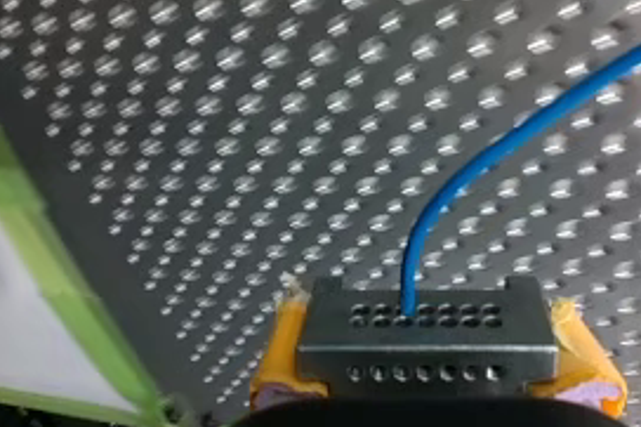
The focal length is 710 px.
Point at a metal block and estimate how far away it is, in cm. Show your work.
Pixel: (430, 329)
Edge pixels: (300, 337), (552, 337)
Size in pixels = 552 - 300 = 252 px
Actual size: about 4.0 cm
Depth = focal length * actual size / size in pixels = 710 * 4.0 / 252 = 11.3 cm
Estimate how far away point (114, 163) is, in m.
0.334
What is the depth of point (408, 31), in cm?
24.0
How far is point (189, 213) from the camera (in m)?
0.343
